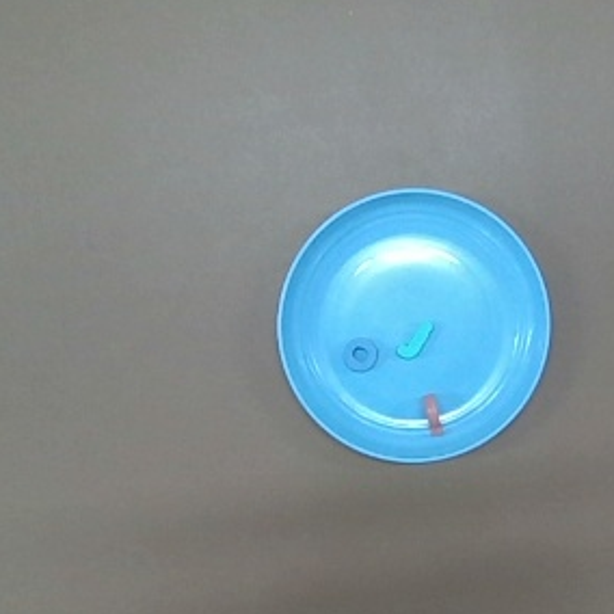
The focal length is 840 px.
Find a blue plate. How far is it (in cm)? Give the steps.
Pixel: (411, 327)
Endpoints: (318, 422), (510, 229)
Apparent size = √((510 - 318)² + (422 - 229)²) = 272 px
Actual size ≈ 19.9 cm
Depth = focal length × actual size / apparent size = 840 × 19.9 / 272 = 61.5 cm
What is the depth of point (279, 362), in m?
0.64
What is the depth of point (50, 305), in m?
0.63
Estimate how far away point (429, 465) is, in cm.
65.2
